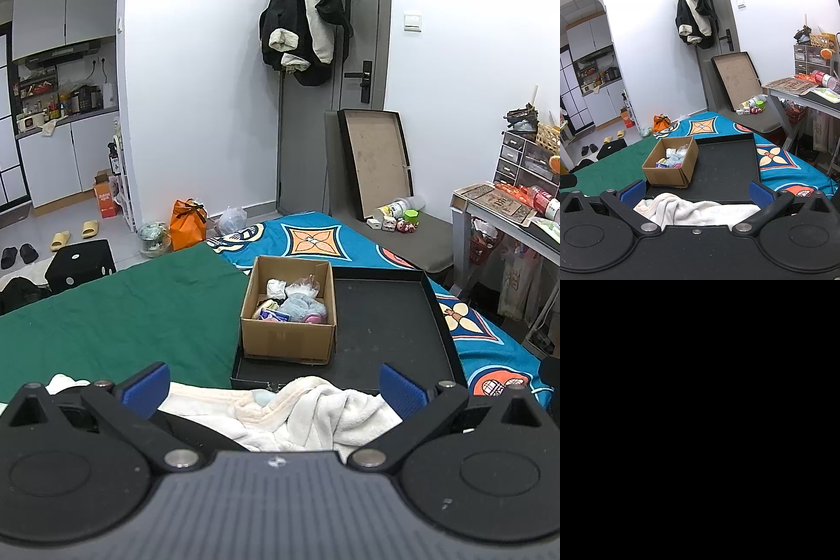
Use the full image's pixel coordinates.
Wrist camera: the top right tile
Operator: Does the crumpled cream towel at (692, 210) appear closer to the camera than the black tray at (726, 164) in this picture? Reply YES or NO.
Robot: YES
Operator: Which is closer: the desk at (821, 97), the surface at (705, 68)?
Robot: That's the desk at (821, 97).
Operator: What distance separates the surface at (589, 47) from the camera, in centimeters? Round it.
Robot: Maybe 203 cm.
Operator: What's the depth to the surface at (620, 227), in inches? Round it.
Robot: Close to 2 in.
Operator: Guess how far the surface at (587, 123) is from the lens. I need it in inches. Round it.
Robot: Somewhere near 113 in.
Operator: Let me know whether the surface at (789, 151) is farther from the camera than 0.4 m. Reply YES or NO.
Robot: YES
